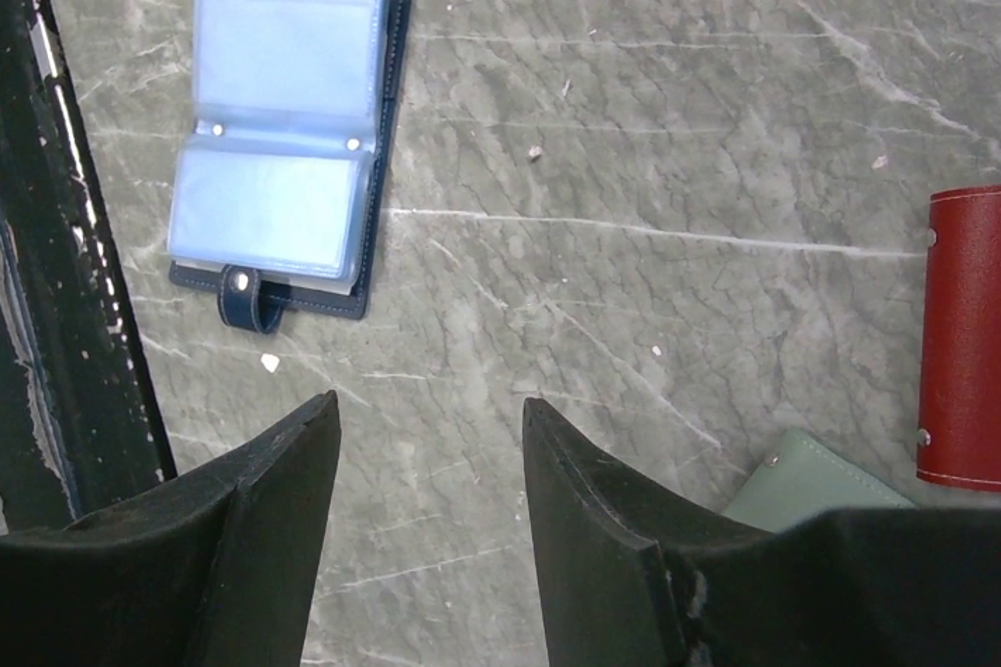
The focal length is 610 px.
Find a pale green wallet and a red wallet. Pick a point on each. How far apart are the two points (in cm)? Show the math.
Pale green wallet: pixel (806, 481), depth ~ 22.9 cm
Red wallet: pixel (976, 456), depth ~ 20.9 cm
Offset in the image plane ~ 5.0 cm
Depth offset = 22.9 - 20.9 = 2.0 cm
Straight-line distance = sqrt(offset in the image plane**2 + depth offset**2) = sqrt(5.0**2 + 2.0**2) = 5.4 cm
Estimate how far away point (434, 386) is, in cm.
28.2
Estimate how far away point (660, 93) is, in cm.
24.7
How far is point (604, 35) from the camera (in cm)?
25.1
